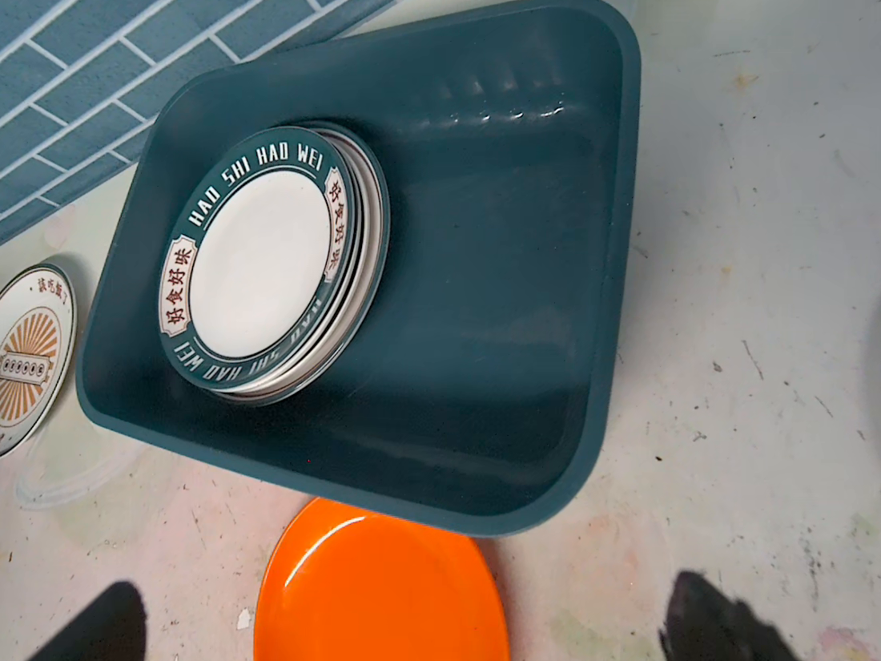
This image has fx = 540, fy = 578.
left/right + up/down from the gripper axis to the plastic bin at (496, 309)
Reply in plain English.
The sideways and vertical offset from the gripper's axis to the plastic bin at (496, 309) is 6.3 cm to the right and 6.2 cm down.
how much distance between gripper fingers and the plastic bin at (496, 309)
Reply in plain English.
The plastic bin at (496, 309) is located 23.4 cm from the end effector's fingertips.
